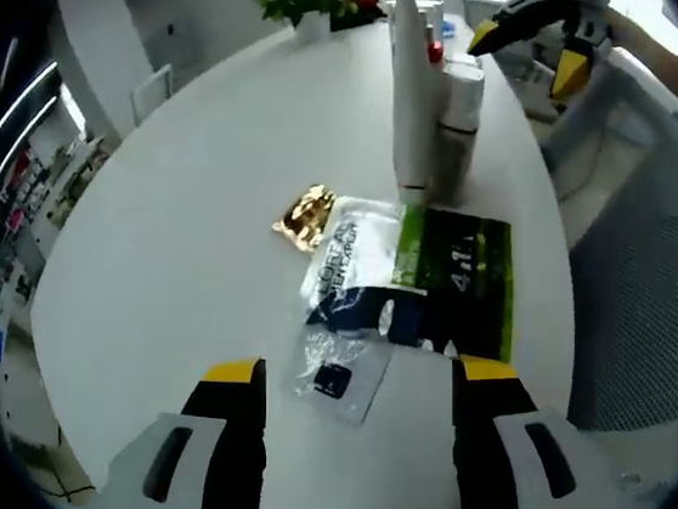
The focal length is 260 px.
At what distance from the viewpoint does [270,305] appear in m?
0.194

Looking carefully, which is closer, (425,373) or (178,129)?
(425,373)

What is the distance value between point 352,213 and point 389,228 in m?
0.037

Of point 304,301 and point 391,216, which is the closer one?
point 304,301

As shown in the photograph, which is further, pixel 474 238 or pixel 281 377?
pixel 474 238

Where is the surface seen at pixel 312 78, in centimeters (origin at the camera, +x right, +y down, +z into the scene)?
(-5.7, -36.0, 43.7)

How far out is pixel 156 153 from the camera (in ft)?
1.395

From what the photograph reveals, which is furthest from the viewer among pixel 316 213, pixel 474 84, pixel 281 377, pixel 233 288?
pixel 316 213

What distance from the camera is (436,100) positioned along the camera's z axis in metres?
0.131

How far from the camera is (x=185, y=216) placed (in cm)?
27.6

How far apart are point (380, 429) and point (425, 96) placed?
203mm

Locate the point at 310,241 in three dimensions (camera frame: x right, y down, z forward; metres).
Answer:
(-0.024, -0.011, 0.216)

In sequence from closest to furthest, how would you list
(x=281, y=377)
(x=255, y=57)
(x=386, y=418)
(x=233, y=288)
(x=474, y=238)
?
1. (x=386, y=418)
2. (x=281, y=377)
3. (x=474, y=238)
4. (x=233, y=288)
5. (x=255, y=57)

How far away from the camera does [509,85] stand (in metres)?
0.327

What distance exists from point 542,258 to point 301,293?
201 mm

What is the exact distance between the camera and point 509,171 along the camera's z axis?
219 millimetres

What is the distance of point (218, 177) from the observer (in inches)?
11.89

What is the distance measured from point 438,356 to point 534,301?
0.088 m

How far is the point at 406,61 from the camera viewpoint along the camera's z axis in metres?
0.101

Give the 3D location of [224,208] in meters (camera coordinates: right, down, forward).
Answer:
(-0.129, -0.051, 0.266)

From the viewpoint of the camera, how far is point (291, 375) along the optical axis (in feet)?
0.535

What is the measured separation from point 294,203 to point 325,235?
0.054 meters

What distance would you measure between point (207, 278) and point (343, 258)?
5.16 inches
